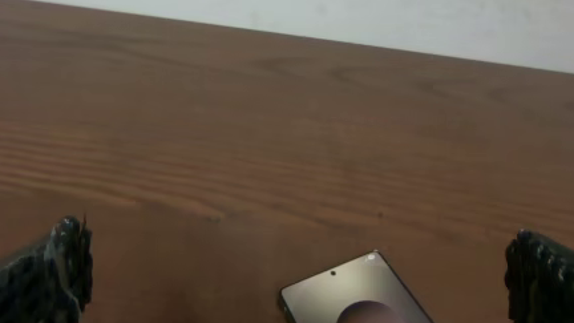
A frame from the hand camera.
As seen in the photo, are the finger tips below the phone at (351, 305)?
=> no
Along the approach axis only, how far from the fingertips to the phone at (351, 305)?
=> around 108mm
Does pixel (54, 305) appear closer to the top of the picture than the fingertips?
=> no
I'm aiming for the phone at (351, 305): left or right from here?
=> right
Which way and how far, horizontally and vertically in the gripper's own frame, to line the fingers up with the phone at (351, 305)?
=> 26mm to the right, then 152mm down
